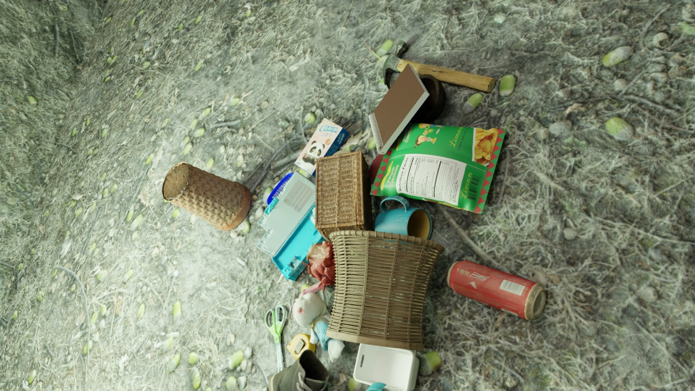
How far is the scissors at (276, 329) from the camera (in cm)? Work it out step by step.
Edge pixels: (282, 305), (278, 372)
Real size across the line of sight ≈ 16.2 cm
Size in pixels = √((282 − 278)² + (372 − 305)²) = 67 px
Focal length ≈ 500 px
Distance = focal length × real size ÷ size in pixels = 500 × 16.2 ÷ 67 = 120.9 cm
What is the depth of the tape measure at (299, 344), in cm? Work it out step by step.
Edge pixels: (288, 350), (309, 335)
Real size across the line of sight ≈ 6.0 cm
Size in pixels = √((309 − 288)² + (350 − 335)²) = 26 px
Distance = focal length × real size ÷ size in pixels = 500 × 6.0 ÷ 26 = 115.4 cm
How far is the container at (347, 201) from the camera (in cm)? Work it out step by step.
Edge pixels: (329, 156), (329, 239)
Real size across the line of sight ≈ 19.4 cm
Size in pixels = 239 − 156 = 83 px
Distance = focal length × real size ÷ size in pixels = 500 × 19.4 ÷ 83 = 116.9 cm
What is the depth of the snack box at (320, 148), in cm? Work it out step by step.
Edge pixels: (337, 124), (304, 170)
Real size across the line of sight ≈ 15.4 cm
Size in pixels = √((337 − 304)² + (170 − 124)²) = 57 px
Distance = focal length × real size ÷ size in pixels = 500 × 15.4 ÷ 57 = 135.1 cm
